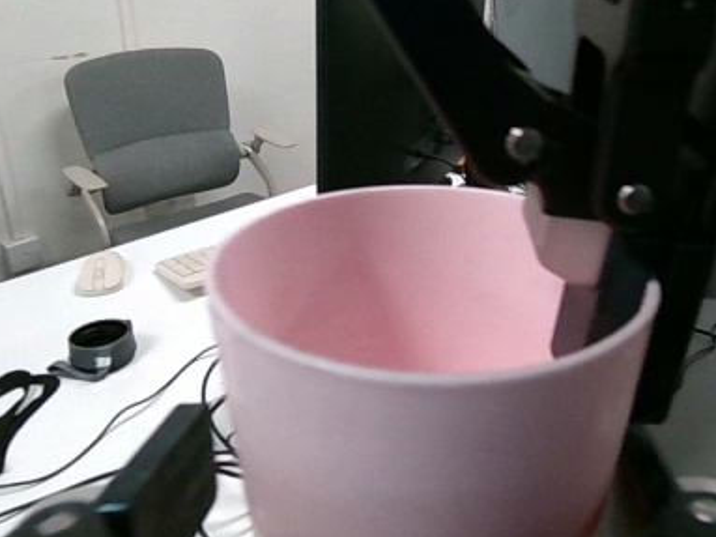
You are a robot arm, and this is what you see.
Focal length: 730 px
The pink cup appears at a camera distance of 9 cm.
